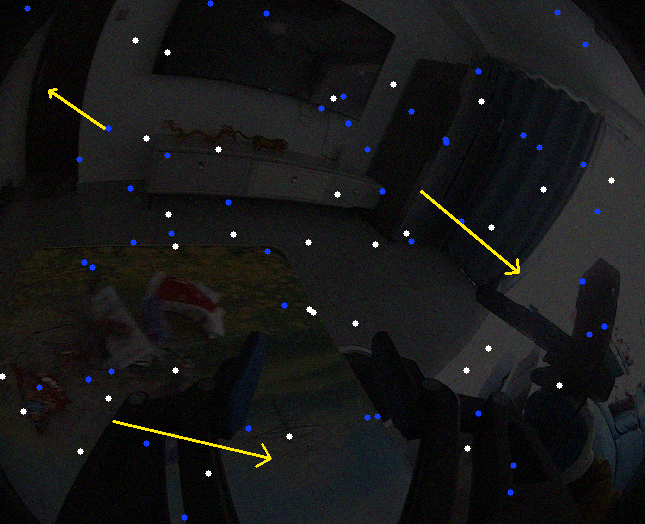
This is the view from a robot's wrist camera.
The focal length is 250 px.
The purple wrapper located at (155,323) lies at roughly 26.0 centimeters from the camera.
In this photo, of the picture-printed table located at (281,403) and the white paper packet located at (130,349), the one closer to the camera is the white paper packet.
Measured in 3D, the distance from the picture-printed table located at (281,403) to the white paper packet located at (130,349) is 19.7 centimeters.
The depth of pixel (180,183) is 122.1 centimeters.
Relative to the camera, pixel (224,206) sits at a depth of 155.4 centimeters.
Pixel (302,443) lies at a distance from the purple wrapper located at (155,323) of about 23.4 centimeters.
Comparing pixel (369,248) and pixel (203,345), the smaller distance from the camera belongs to pixel (203,345).
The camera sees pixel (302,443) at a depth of 24.2 centimeters.
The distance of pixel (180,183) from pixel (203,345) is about 128.7 centimeters.
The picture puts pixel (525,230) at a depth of 165.3 centimeters.
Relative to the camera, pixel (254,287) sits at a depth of 42.2 centimeters.
